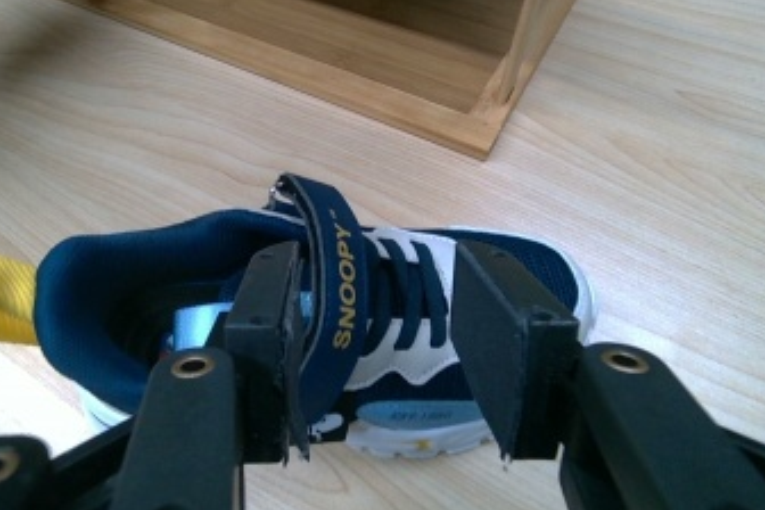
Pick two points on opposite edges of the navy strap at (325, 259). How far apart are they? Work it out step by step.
Actual size ≈ 7.2 cm
Edge pixels: (317, 182), (340, 395)
Size in pixels = sqrt((340 - 317)^2 + (395 - 182)^2) = 214 px
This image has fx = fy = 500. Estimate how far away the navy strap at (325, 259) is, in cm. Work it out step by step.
Distance = focal length * actual size / size in pixels = 500 * 7.2 / 214 = 16.8 cm
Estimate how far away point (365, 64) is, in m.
0.32
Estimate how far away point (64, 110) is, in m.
0.33
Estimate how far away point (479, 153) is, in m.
0.28
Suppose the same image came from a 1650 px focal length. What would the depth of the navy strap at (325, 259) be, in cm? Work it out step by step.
Distance = focal length * actual size / size in pixels = 1650 * 7.2 / 214 = 55.5 cm
